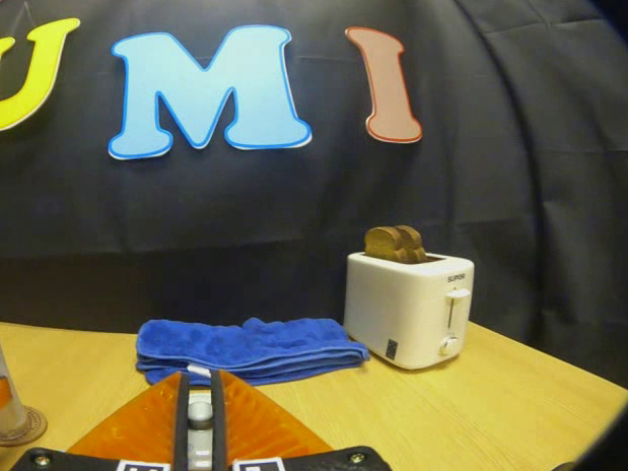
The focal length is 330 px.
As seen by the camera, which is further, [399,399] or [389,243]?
[389,243]

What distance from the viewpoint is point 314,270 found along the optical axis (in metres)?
0.628

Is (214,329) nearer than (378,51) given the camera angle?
Yes

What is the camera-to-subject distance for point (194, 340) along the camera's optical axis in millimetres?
469

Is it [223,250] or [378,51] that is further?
[378,51]

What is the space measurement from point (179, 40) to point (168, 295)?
62.0 centimetres

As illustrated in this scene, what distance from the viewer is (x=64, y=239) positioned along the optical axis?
478 mm

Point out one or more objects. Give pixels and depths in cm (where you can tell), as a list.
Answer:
- small teapot lid (200, 414)
- folded blue towel (246, 346): 46.0 cm
- coaster (14, 432): 15.4 cm
- wooden table (459, 440)
- white toaster (408, 308): 41.7 cm

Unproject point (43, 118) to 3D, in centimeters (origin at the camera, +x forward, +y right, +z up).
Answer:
(45.0, -52.7, 28.9)

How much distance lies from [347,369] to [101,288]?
1.545 ft

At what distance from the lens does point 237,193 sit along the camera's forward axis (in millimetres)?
575

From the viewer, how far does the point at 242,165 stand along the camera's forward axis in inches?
22.65

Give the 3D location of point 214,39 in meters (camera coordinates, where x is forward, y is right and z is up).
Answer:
(0.563, -0.171, 0.485)

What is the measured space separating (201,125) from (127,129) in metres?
0.146

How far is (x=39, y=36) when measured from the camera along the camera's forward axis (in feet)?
1.380

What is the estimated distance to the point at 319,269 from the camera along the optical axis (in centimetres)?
63.1

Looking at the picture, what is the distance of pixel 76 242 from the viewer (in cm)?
48.7

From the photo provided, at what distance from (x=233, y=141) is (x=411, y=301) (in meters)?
0.430
